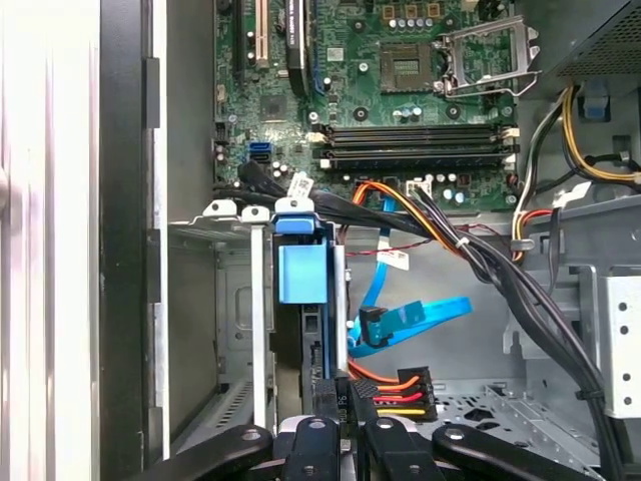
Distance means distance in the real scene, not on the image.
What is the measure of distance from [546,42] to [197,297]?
1.021 ft

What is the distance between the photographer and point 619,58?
267mm

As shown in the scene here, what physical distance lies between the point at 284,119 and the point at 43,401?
319mm

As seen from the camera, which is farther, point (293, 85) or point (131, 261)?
point (293, 85)

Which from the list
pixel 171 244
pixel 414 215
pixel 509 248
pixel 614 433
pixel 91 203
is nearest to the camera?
pixel 614 433

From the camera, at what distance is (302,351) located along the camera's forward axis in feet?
0.604

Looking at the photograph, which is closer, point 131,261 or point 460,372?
point 131,261

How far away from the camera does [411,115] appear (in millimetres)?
321

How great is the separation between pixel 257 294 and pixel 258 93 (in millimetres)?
206

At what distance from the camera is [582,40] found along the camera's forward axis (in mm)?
246

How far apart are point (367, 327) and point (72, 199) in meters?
0.288

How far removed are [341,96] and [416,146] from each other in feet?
0.243

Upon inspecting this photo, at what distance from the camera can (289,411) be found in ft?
0.597

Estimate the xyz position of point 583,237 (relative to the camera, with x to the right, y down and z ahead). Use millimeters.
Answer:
(160, -4, 238)

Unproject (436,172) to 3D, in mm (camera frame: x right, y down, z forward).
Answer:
(93, -57, 314)

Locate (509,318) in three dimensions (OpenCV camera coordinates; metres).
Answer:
(0.131, 0.050, 0.270)

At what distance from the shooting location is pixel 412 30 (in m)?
0.324

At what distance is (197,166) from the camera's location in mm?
271

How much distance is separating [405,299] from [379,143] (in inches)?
5.10

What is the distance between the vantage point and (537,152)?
1.029 ft

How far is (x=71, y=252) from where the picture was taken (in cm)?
34.6

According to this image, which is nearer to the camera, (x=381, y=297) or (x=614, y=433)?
(x=614, y=433)

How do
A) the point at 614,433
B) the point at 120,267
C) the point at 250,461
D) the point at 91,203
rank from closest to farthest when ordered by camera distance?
the point at 250,461 < the point at 120,267 < the point at 614,433 < the point at 91,203
